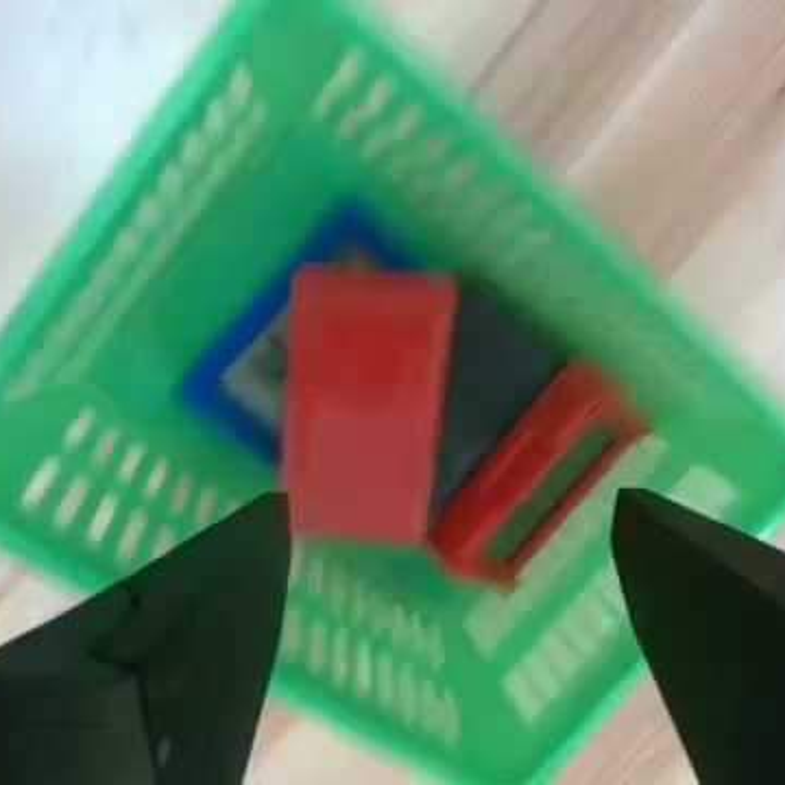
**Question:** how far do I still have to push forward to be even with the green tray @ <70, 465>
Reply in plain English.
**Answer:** Moving straight along its axis, the tool tip reaches the level of the green tray after 3.9 cm.

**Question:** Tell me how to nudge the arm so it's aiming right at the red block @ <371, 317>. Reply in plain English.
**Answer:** To aim the arm at the red block @ <371, 317>, jog it 1.6 cm to the left and 1.8 cm up.

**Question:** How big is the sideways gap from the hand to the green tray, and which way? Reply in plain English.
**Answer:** In the left-right direction, the green tray is displaced from the claw by 8.0 cm to the left.

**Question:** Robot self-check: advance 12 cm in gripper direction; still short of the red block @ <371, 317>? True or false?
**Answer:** False

